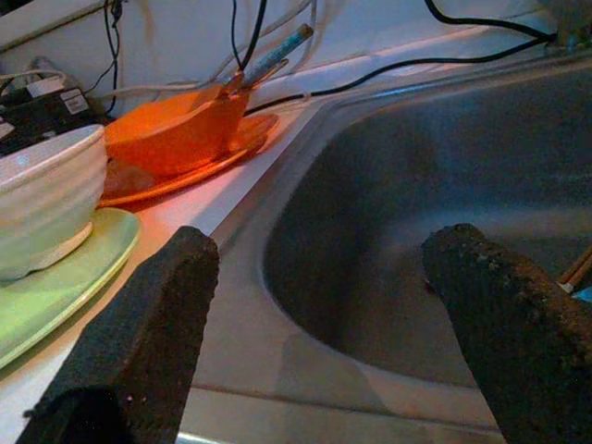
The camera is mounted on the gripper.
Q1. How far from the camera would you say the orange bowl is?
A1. Around 333 millimeters.

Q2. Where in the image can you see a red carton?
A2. Red carton not found.

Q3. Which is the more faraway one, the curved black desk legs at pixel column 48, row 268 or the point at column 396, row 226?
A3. Curved black desk legs not visible.

